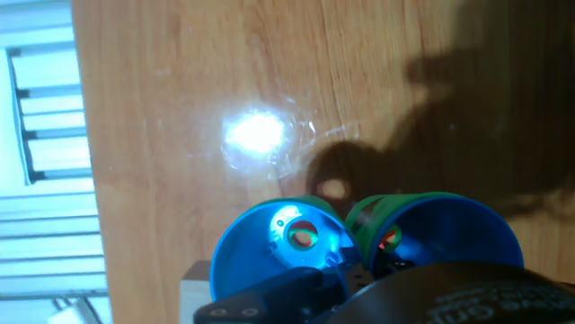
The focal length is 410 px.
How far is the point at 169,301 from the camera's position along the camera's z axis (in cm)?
45.6

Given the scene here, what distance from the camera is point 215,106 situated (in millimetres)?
426

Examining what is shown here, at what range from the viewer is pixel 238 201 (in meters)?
0.437

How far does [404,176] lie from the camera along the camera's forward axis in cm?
42.3

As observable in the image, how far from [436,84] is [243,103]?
196mm

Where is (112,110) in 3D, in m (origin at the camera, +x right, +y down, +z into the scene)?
(-0.192, -0.057, 0.434)

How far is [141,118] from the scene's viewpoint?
0.433 m

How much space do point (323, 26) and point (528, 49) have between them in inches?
7.95

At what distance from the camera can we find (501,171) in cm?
41.7

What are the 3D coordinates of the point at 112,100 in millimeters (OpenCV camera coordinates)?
(-191, -67, 433)

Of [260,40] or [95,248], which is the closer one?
[260,40]

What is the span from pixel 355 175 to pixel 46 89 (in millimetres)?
343

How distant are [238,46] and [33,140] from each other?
9.77 inches

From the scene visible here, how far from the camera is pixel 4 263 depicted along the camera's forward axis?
464mm

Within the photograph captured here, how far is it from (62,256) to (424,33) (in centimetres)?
45.7

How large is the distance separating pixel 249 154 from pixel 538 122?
29.5 centimetres

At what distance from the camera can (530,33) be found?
15.66 inches

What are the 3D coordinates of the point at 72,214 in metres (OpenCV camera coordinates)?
(-0.245, 0.056, 0.453)

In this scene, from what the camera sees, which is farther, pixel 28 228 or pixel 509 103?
pixel 28 228

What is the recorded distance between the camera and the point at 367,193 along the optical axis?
0.428 metres

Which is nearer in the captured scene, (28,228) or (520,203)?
(520,203)
